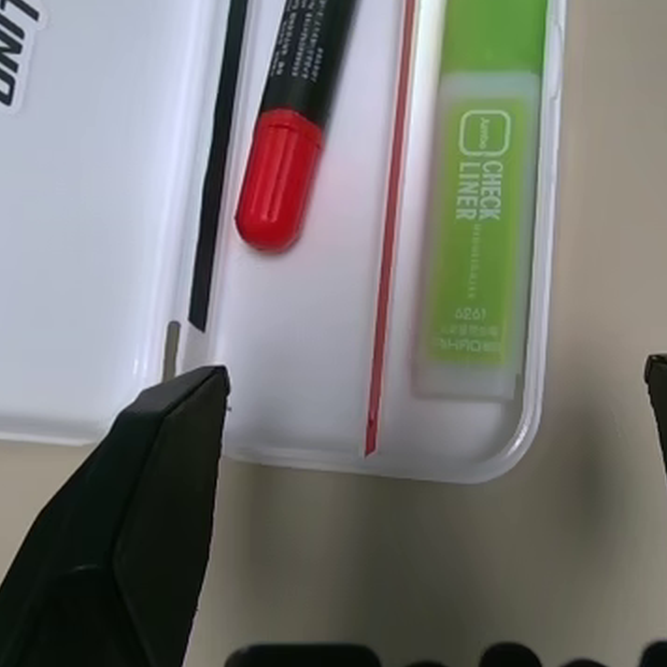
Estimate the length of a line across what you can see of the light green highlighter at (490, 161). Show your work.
Real size ≈ 2.4 cm
Edge pixels: (434, 158), (536, 165)
Size in the image = sqrt((536 - 434)^2 + (165 - 158)^2) = 102 px
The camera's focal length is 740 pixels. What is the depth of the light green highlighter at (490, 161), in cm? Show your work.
Depth = focal length * real size / size in the image = 740 * 2.4 / 102 = 17.4 cm
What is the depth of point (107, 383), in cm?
17.0
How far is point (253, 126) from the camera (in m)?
0.193
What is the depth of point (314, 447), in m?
0.176
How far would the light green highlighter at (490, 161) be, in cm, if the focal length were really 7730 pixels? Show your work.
Depth = focal length * real size / size in the image = 7730 * 2.4 / 102 = 181.9 cm
